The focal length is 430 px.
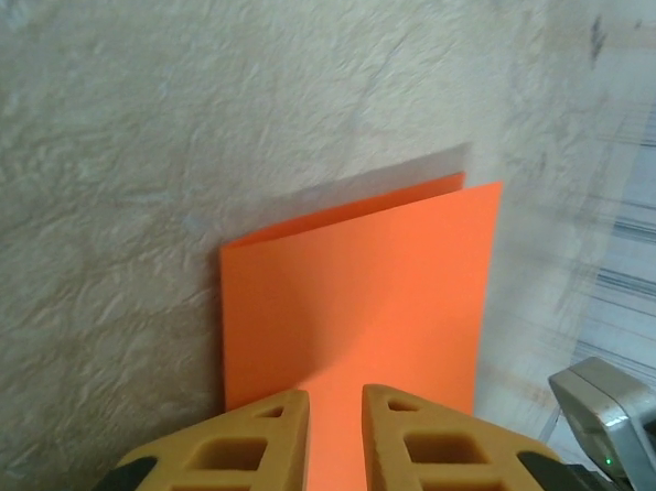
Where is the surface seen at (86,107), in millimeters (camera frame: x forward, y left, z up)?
(52, 30, 17)

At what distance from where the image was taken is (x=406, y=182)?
11.5cm

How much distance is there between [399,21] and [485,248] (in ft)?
0.264

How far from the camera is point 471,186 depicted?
14.9cm

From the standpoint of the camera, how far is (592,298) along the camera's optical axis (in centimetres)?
59.5

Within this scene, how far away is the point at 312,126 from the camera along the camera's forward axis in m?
0.082

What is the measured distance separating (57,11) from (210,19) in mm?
20

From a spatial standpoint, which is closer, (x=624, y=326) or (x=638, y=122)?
(x=638, y=122)

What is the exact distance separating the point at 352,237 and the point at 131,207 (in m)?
0.048

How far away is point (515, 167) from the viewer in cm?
17.9

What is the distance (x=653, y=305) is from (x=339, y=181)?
2.067 ft

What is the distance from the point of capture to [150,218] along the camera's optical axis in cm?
6.3

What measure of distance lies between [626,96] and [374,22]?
339mm

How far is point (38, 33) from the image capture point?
47 mm

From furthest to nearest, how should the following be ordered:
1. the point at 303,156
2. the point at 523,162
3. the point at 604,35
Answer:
the point at 604,35, the point at 523,162, the point at 303,156

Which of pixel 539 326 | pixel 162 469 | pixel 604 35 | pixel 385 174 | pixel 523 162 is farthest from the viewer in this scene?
pixel 539 326

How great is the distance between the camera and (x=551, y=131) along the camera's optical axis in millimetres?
204

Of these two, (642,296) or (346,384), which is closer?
(346,384)

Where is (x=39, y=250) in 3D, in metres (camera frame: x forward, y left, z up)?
(0.053, 0.036, -0.001)

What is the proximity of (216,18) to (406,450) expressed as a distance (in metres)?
0.070

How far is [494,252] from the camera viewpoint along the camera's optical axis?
191mm

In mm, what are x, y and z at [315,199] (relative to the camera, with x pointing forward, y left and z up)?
(89, 3, 9)

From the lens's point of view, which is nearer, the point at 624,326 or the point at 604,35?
the point at 604,35
